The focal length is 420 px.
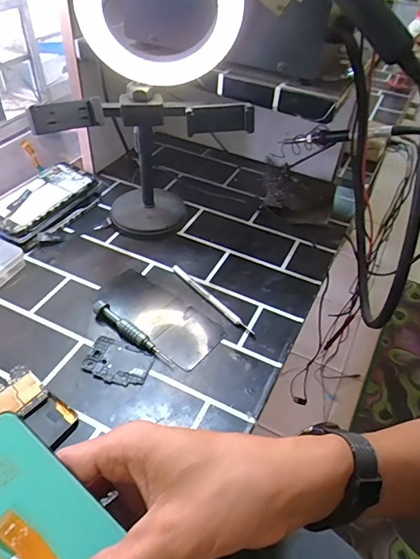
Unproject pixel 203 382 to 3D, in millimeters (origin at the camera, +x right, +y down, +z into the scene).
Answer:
(-7, 102, 418)

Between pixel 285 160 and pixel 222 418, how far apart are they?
42.4 centimetres

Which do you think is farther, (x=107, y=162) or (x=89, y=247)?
(x=107, y=162)

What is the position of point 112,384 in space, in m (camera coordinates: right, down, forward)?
(-0.096, 0.103, 0.413)

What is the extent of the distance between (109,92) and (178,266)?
0.255 metres

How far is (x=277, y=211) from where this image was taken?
2.034 ft

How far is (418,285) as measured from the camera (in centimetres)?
169.7

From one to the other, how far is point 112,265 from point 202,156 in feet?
1.037

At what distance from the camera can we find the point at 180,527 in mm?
181

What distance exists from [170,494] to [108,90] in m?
0.525

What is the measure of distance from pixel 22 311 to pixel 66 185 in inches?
8.39

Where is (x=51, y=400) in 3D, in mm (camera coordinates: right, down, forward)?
(-148, 114, 395)

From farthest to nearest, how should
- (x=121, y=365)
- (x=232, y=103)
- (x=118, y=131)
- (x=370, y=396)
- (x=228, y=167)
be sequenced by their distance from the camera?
1. (x=370, y=396)
2. (x=228, y=167)
3. (x=118, y=131)
4. (x=232, y=103)
5. (x=121, y=365)

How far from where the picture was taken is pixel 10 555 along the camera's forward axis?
0.190 meters

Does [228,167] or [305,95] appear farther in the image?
[228,167]

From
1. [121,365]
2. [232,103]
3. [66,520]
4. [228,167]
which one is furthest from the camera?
[228,167]

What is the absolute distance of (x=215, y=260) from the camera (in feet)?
1.810

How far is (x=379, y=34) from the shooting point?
0.392m

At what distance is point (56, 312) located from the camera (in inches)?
18.64

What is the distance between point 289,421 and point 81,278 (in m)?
0.957

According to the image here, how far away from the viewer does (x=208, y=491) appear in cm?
18.8

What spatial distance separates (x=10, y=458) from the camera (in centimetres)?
20.8

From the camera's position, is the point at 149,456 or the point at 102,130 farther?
the point at 102,130
